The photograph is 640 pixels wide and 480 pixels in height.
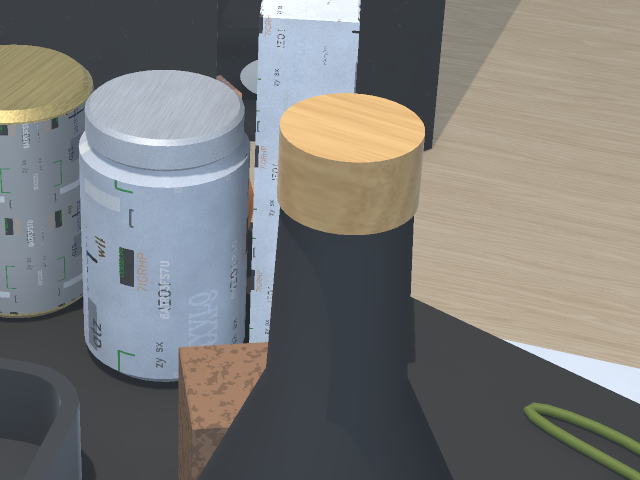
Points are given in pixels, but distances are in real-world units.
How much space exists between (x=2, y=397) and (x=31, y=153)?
0.370 ft

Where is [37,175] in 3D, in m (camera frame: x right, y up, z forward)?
(-0.126, 0.029, 0.776)

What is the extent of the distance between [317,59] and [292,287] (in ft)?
1.14

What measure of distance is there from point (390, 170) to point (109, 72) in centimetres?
233.4

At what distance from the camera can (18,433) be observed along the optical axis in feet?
2.41

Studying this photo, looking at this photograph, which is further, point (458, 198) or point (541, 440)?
point (458, 198)

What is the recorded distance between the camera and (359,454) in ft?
1.25

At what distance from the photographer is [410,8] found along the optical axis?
2.56 meters

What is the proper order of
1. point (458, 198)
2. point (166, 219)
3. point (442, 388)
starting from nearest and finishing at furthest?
1. point (166, 219)
2. point (442, 388)
3. point (458, 198)

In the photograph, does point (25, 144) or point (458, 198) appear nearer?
point (25, 144)

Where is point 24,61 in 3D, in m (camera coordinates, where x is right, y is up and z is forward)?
(-0.136, 0.082, 0.801)

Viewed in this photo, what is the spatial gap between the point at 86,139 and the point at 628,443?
0.27 meters

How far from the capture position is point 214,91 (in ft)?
2.47

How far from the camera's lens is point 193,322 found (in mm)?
760

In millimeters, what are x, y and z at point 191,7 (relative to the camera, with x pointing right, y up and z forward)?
(-192, 347, 2593)

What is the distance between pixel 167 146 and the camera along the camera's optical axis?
714mm

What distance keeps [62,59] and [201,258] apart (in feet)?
0.42

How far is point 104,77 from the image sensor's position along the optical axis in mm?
2650

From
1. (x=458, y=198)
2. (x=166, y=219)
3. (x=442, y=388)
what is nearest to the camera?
(x=166, y=219)

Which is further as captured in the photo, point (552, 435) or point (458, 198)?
point (458, 198)

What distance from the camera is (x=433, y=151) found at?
2.73 meters

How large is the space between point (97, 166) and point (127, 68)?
1937 millimetres

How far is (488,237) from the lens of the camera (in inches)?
99.34
